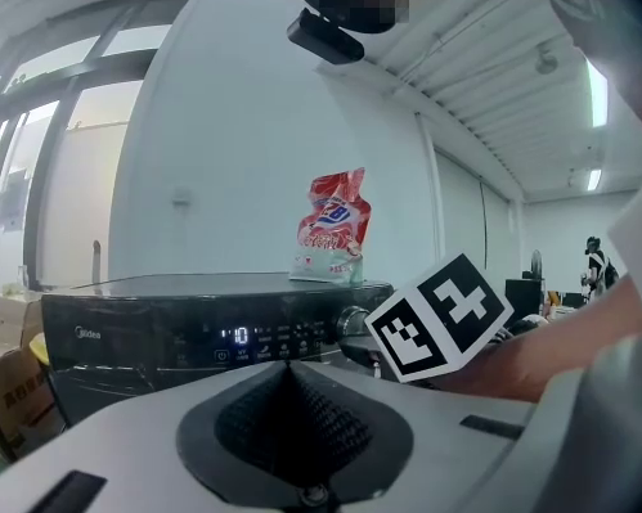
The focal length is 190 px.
From the viewpoint of this photo, the surface at (209, 331) is 0.20 m away.
Relative to the camera, the surface at (134, 387) sits at a depth of 0.15 m.
Between the surface at (319, 300) and the surface at (148, 220), the nearer to the camera turns out to be the surface at (319, 300).
